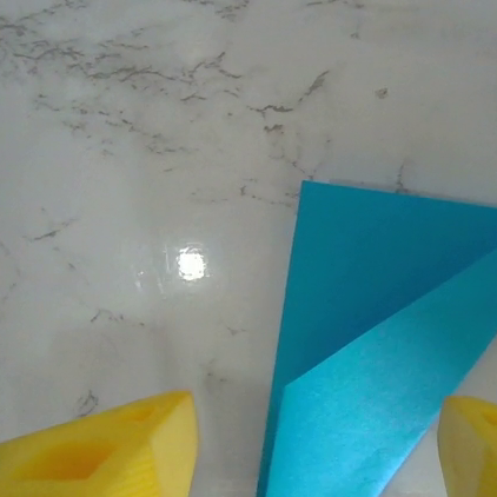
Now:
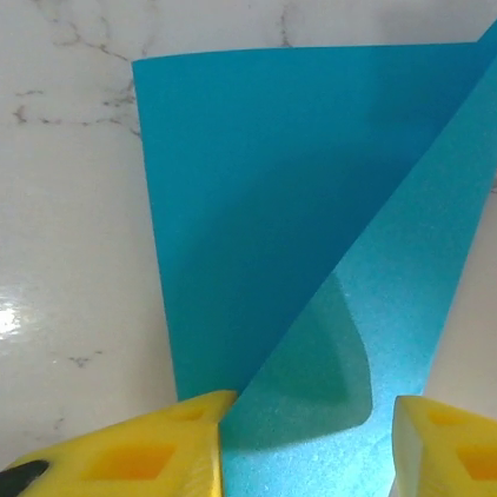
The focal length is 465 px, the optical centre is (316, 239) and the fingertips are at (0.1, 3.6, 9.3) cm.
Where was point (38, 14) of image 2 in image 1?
[266, 139]
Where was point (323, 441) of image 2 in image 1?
[344, 430]
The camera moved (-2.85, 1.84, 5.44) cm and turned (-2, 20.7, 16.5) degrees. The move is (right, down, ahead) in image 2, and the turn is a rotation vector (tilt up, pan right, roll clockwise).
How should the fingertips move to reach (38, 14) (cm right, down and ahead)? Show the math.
Same point in image 1: (266, 139)
Lens distortion: small
With the camera's turn undone = (266, 139) rotated by (2, -20.7, -16.5) degrees = (48, 155)
Disparity in y = 155 - 14 = 141 px
Pixels from centre = 155 - 239 = -84 px
Depth = (focal length * move down - pixels from centre * move ahead) / disparity = (465 * 1.84 - (-84) * 5.44) / 141 = (855.6 - (-456.96)) / 141 = 1312.56 / 141 = 9.3 cm
Right of the camera = (x - centre x) * depth / focal length = (38 - 316) * 9.3 / 465 = -5.6 cm
Down from the camera = (y - centre y) * depth / focal length = (14 - 239) * 9.3 / 465 = -4.5 cm
From the fingertips = (right, down, depth) - fingertips = (-5.6, -4.5, 9.3) - (0.1, 3.6, 9.3) = (-5.7, -8.1, 0.0) cm
Between the fingers? no
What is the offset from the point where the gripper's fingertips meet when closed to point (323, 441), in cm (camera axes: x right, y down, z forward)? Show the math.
Same point in image 1: (344, 430)
Lens distortion: small
With the camera's turn undone = (344, 430) rotated by (2, -20.7, -16.5) degrees = (228, 424)
Disparity in x = 228 - 323 = -95 px
Pixels from centre = 228 - 316 = -88 px
Depth = (focal length * move right - pixels from centre * move ahead) / disparity = (465 * (-2.85) - (-88) * 5.44) / (-95) = (-1325.25 - (-478.72)) / (-95) = -846.53 / (-95) = 8.9 cm
Right of the camera = (x - centre x) * depth / focal length = (323 - 316) * 8.9 / 465 = 0.1 cm
Down from the camera = (y - centre y) * depth / focal length = (441 - 239) * 8.9 / 465 = 3.9 cm
From the fingertips = (right, down, depth) - fingertips = (0.1, 3.9, 8.9) - (0.1, 3.6, 9.3) = (0.0, 0.3, -0.4) cm
Between the fingers? yes
